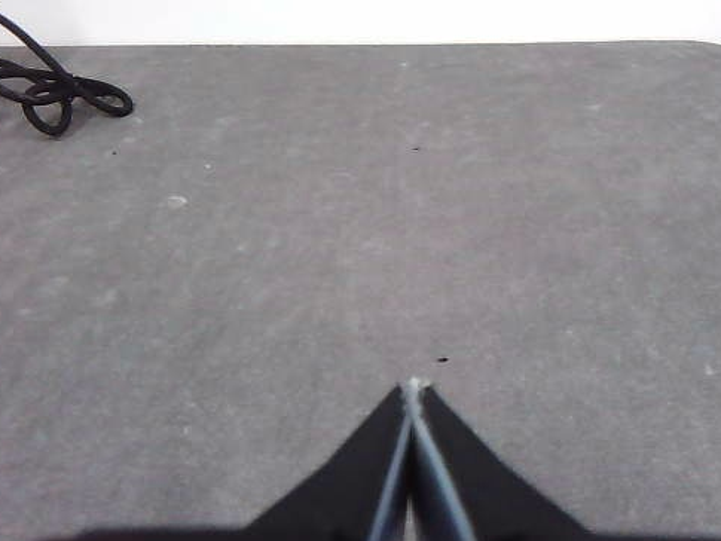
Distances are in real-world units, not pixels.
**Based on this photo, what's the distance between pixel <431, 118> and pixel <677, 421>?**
About 0.351m apart.

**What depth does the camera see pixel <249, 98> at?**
Estimated at 0.602m.

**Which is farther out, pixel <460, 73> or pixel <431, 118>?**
Looks like pixel <460, 73>.

